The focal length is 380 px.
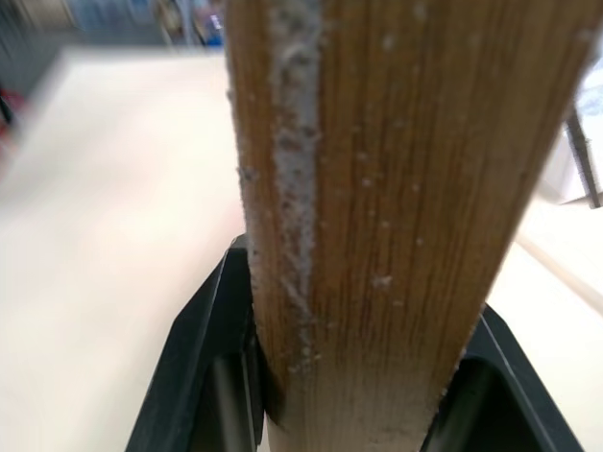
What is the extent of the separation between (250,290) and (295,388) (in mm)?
17

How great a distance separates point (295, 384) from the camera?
0.058 metres

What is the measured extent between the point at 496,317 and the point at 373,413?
0.028m

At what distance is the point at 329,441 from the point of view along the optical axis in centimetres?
6.5

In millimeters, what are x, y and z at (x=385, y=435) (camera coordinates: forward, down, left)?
(64, 35, -14)

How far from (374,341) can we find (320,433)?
2.3 cm

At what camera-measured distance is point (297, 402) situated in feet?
0.199

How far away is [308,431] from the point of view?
2.53 inches

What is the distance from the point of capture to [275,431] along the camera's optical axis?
0.068 metres

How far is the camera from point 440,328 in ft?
0.176

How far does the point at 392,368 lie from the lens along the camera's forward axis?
55 millimetres

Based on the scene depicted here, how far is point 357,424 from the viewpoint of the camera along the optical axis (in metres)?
0.062

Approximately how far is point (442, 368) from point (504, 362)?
0.44 inches

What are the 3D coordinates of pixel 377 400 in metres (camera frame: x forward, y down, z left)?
(0.059, 0.027, -0.012)

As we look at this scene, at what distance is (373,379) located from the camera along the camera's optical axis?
0.056 metres

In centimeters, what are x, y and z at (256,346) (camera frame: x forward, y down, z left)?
(6.0, 1.9, 0.7)
